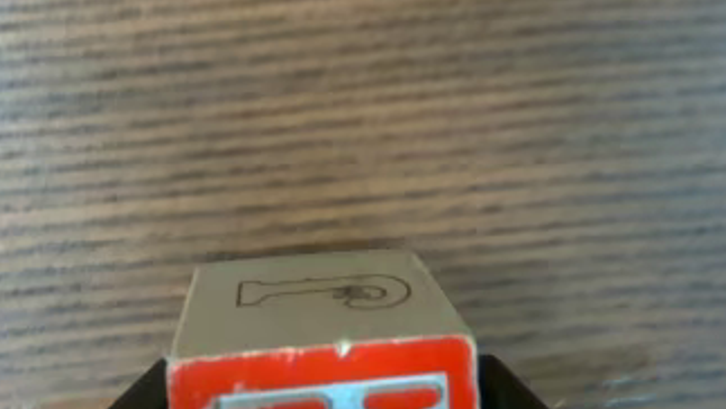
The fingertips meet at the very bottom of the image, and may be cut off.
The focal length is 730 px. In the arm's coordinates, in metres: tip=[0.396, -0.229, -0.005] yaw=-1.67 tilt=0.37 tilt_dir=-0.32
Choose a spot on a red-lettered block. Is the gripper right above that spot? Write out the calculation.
Red-lettered block: pixel (324, 351)
Where the gripper would land: (328, 397)
Error right in the picture: about -0.003 m
Error up in the picture: about 0.017 m
Picture right, in the arm's axes = (cos(yaw), sin(yaw)) = (cos(-1.67), sin(-1.67)) = (-0.099, -0.995)
Picture up, in the arm's axes = (-sin(yaw), cos(yaw)) = (0.995, -0.099)
Move = error right * picture right + error up * picture up = -0.003 * (-0.099, -0.995) + 0.017 * (0.995, -0.099) = (0.017, 0.001) m
Goal = tip + move = (0.396, -0.229) + (0.017, 0.001) = (0.413, -0.228) m
Length of the move = sqrt(0.017^2 + 0.001^2) = 0.017 m
Lined up (within 0.02 m)? 0.017 < 0.02, so yes
